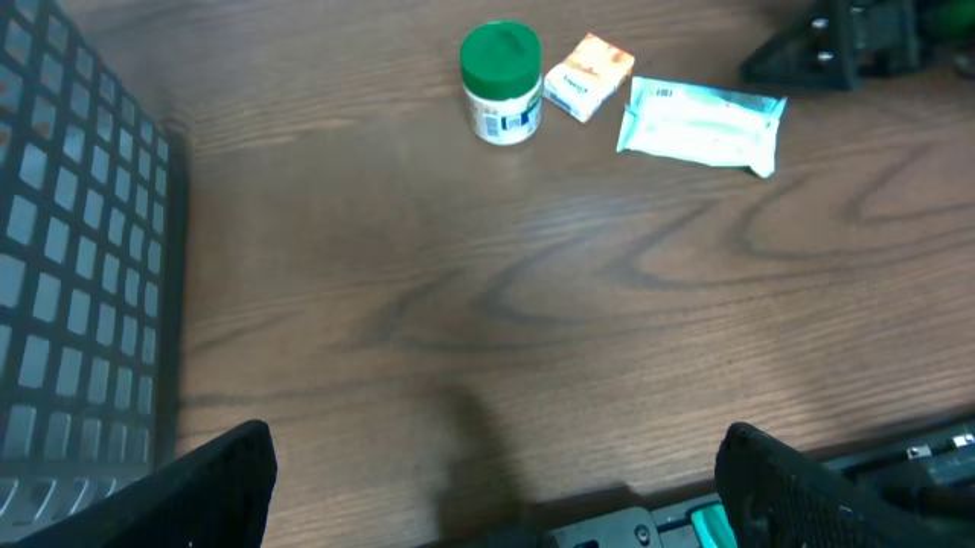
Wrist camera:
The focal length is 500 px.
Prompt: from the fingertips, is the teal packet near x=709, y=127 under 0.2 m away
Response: no

